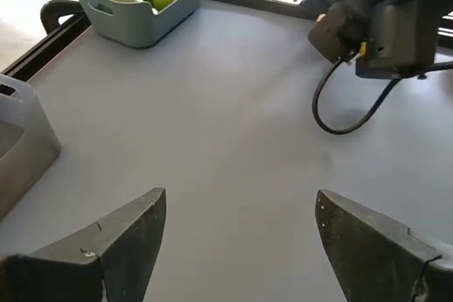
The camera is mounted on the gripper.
With the gripper as reference, the grey basket at pixel (4, 119) sits to the left.
The forward distance from the fingertips along the gripper's pointing direction to the grey basket at pixel (4, 119) is 243 mm.
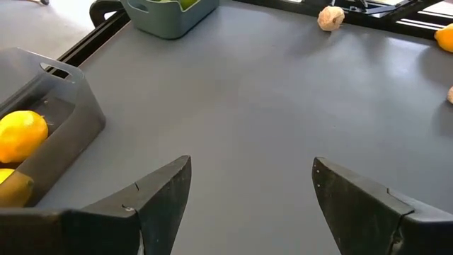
With the gripper as reference, the grey basket at pixel (159, 18) sits to the left.
The forward distance from the fingertips along the gripper's pointing direction to the grey basket at pixel (159, 18) is 338 mm.
